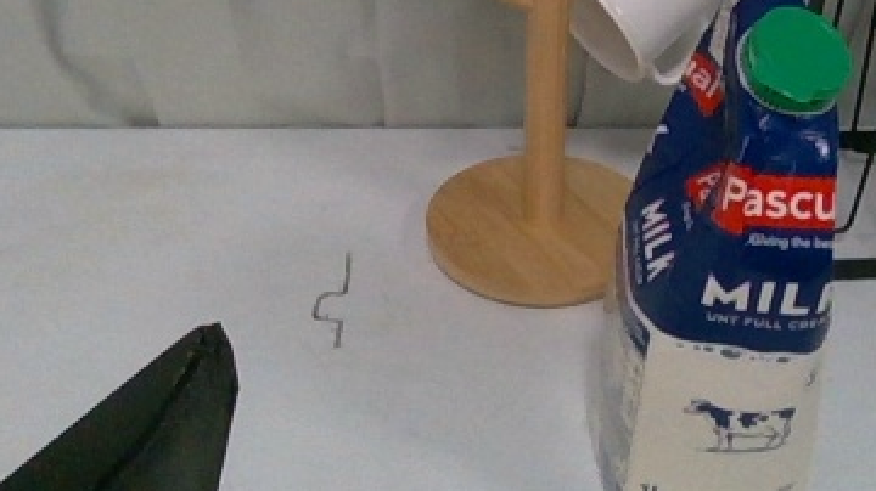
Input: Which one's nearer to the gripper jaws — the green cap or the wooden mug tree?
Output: closer: the green cap
